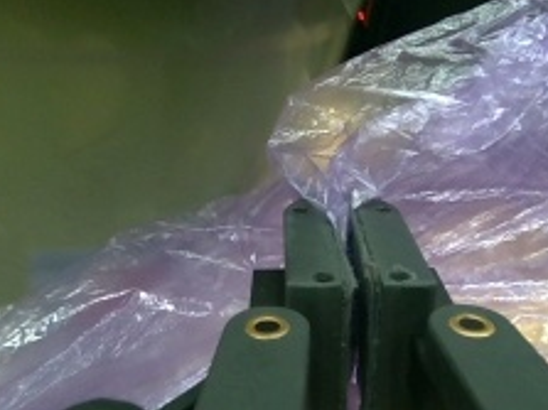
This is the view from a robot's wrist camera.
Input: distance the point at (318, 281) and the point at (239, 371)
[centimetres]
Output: 2.2 centimetres
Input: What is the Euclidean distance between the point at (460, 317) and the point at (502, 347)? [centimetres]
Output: 0.7 centimetres
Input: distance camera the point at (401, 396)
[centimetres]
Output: 7.9 centimetres
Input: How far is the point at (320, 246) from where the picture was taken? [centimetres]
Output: 8.8 centimetres
